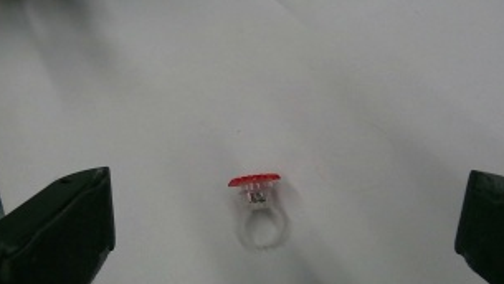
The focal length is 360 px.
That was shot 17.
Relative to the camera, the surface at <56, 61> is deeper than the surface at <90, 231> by 7.2 inches.
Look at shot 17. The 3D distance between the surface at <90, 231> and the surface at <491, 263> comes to 3.4 inches.
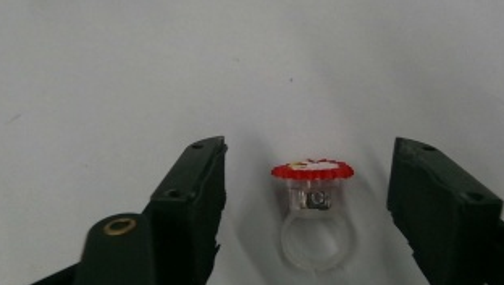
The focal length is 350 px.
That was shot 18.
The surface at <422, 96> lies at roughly 4.6 inches from the camera.
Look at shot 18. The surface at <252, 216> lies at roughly 4.6 inches from the camera.
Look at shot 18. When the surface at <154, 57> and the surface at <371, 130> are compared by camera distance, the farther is the surface at <154, 57>.
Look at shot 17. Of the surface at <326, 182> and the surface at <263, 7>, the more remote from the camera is the surface at <263, 7>.
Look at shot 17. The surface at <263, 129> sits 7.5 inches from the camera.
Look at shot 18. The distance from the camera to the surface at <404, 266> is 4.1 inches.
